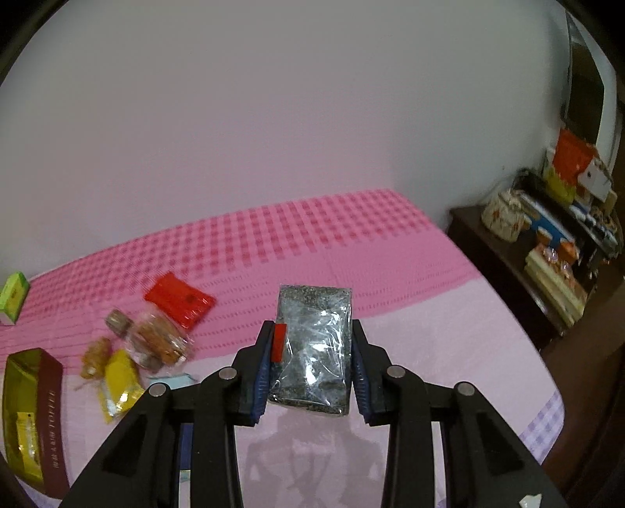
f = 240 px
| depth reading for the dark side cabinet at (498, 268) | 48 centimeters |
| depth reading for the red packet at (180, 299) | 29 centimeters |
| depth reading for the spot at (420, 190) | 55 centimeters |
| depth reading for the spot at (396, 120) | 41 centimeters |
| depth reading for the spot at (298, 371) | 10 centimeters |
